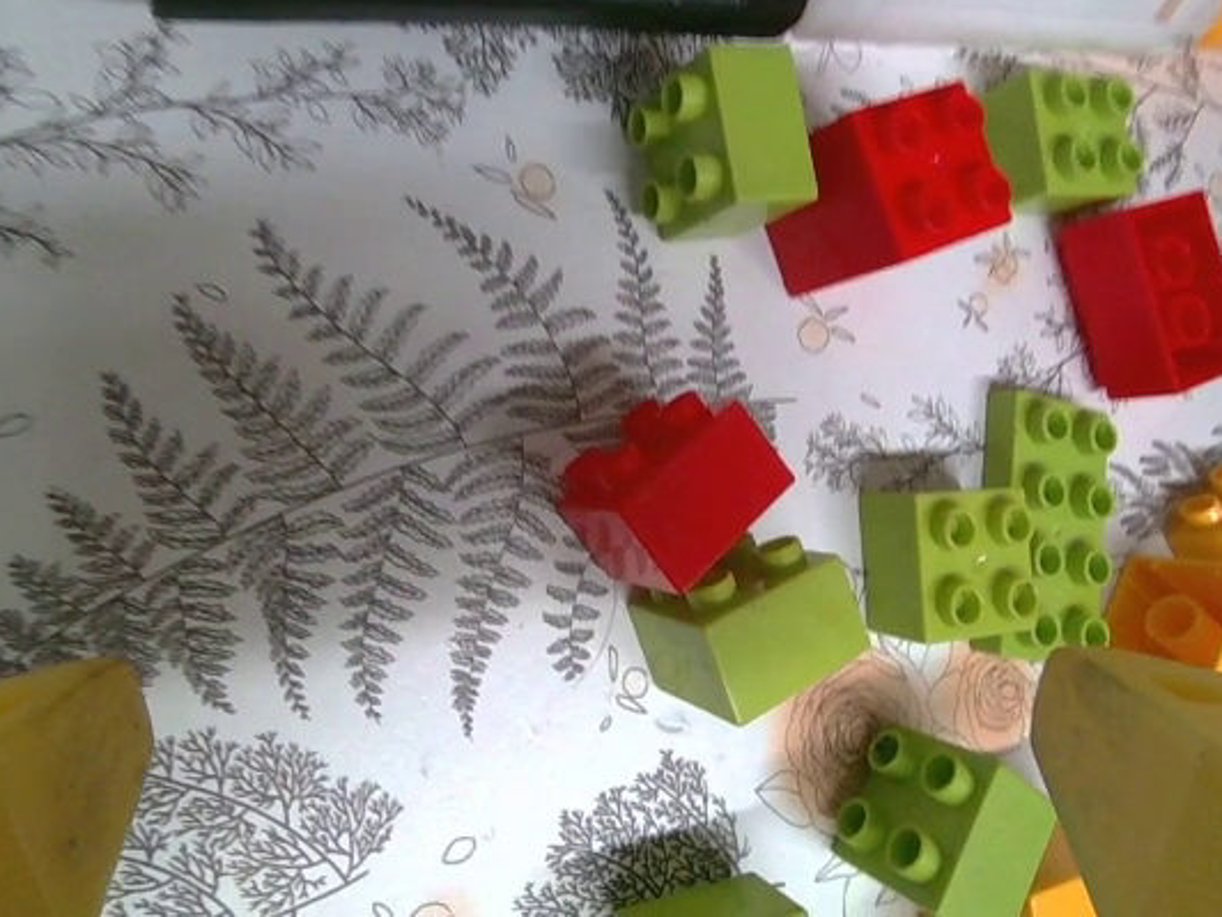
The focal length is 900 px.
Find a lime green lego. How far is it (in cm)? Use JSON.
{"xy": [720, 136], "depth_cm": 17.0}
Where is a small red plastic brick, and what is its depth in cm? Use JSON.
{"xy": [1149, 286], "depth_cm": 22.0}
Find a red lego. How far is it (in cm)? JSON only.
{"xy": [910, 175], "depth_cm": 17.4}
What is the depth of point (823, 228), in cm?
18.8
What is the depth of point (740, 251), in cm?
20.3
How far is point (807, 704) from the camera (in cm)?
19.6
